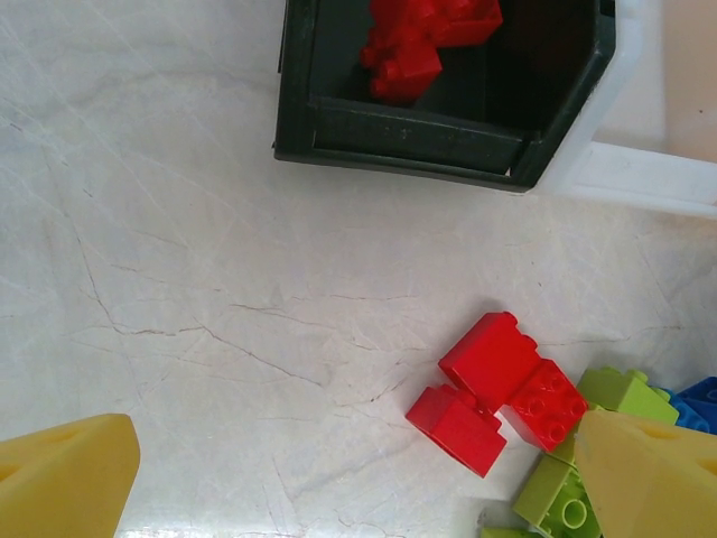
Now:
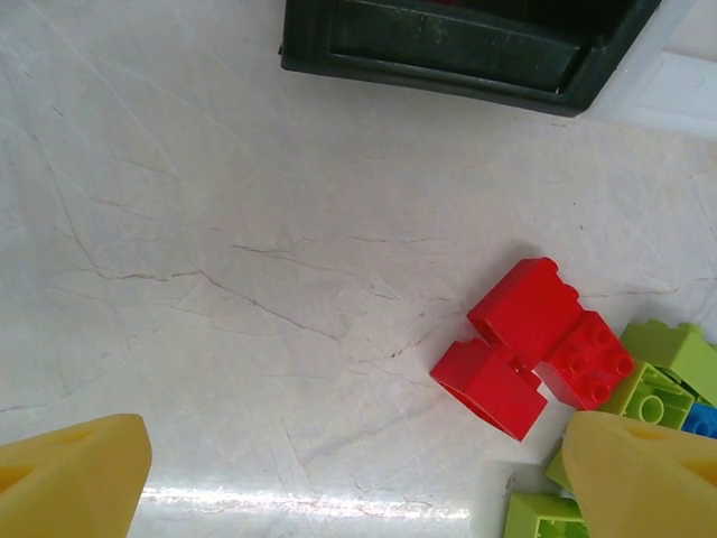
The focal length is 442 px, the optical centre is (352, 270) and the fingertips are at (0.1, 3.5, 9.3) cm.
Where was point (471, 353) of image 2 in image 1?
[440, 398]
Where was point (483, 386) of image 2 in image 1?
[449, 427]
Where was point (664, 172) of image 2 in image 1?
[613, 233]
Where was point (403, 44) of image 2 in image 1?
[375, 139]
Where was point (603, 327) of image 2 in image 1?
[557, 374]
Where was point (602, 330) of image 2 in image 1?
[556, 376]
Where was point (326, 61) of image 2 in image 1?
[311, 153]
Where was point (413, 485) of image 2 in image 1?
[392, 520]
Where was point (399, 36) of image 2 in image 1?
[371, 134]
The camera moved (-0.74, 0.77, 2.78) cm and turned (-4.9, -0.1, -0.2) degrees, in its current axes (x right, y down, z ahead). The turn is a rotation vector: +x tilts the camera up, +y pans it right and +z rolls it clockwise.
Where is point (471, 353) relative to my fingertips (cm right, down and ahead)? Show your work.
In image 1: (440, 398)
Lens distortion: small
With the camera's turn undone = (440, 398) rotated by (4.9, 0.1, 0.2) degrees = (439, 358)
Parallax in x = 439 − 471 = -32 px
Pixels from centre = 439 − 352 = 87 px
Depth = (focal length × move right − pixels from centre × move ahead) ÷ parallax = (442 × (-0.74) − 87 × 2.78) ÷ (-32) = (-327.08 − 241.86) ÷ (-32) = -568.94 ÷ (-32) = 17.8 cm
Right of the camera = (x − centre x) × depth ÷ focal length = (471 − 352) × 17.8 ÷ 442 = 4.8 cm
Down from the camera = (y − centre y) × depth ÷ focal length = (353 − 270) × 17.8 ÷ 442 = 3.3 cm
Offset = (right, down, depth) − fingertips = (4.8, 3.3, 17.8) − (0.1, 3.5, 9.3) = (4.7, -0.2, 8.5) cm
Would the fingertips close on that exact spot? no
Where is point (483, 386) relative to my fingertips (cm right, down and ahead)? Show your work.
In image 1: (449, 427)
Lens distortion: small
With the camera's turn undone = (449, 427) rotated by (4.9, 0.1, 0.2) degrees = (447, 386)
Parallax in x = 447 − 483 = -36 px
Pixels from centre = 447 − 352 = 95 px
Depth = (focal length × move right − pixels from centre × move ahead) ÷ parallax = (442 × (-0.74) − 95 × 2.78) ÷ (-36) = (-327.08 − 264.1) ÷ (-36) = -591.18 ÷ (-36) = 16.4 cm
Right of the camera = (x − centre x) × depth ÷ focal length = (483 − 352) × 16.4 ÷ 442 = 4.9 cm
Down from the camera = (y − centre y) × depth ÷ focal length = (386 − 270) × 16.4 ÷ 442 = 4.3 cm
Offset = (right, down, depth) − fingertips = (4.9, 4.3, 16.4) − (0.1, 3.5, 9.3) = (4.8, 0.8, 7.1) cm
Would the fingertips close on that exact spot? no
